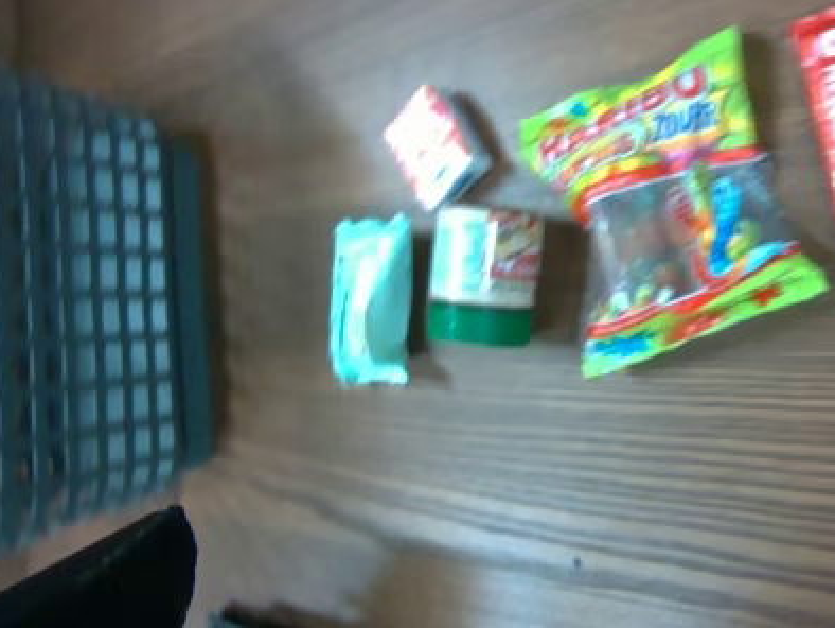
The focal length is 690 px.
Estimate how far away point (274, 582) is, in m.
0.59
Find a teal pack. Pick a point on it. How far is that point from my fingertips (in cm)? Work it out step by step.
Where the fingertips would meet: pixel (522, 547), depth ~ 9.5 cm
Teal pack: pixel (371, 266), depth ~ 48.8 cm
Forward = object depth - fingertip depth = 48.8 - 9.5 = 39.3 cm
Right of the fingertips ~ -10.7 cm
Down from the fingertips ~ -5.5 cm
Distance = sqrt(forward**2 + right**2 + down**2) = sqrt(39.3**2 + (-10.7)**2 + (-5.5)**2) = 41.1 cm
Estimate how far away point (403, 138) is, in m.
0.48
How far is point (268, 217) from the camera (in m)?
0.60
